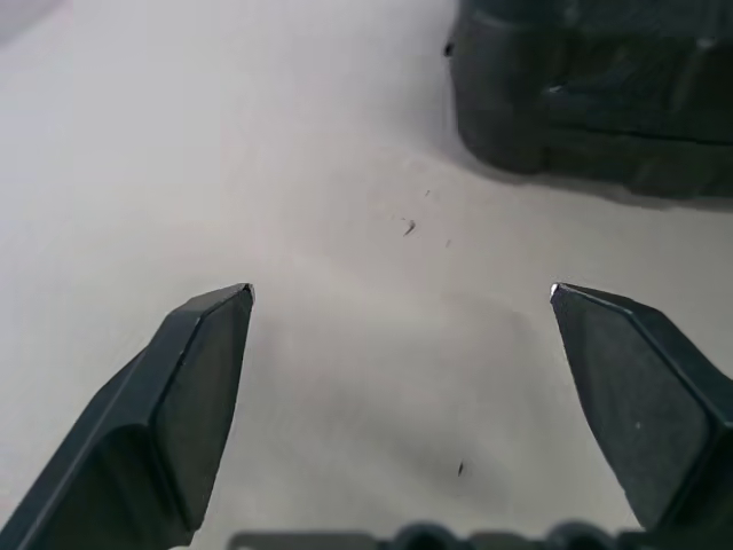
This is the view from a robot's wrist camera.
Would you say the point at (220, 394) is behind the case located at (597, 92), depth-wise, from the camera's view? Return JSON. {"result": false}
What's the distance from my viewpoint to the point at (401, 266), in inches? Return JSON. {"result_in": 5.4}
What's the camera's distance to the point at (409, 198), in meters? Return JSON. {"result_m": 0.149}
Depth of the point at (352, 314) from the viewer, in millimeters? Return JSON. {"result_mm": 128}
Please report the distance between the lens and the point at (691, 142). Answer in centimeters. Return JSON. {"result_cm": 12.7}
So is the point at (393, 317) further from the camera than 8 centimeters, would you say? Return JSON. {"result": true}
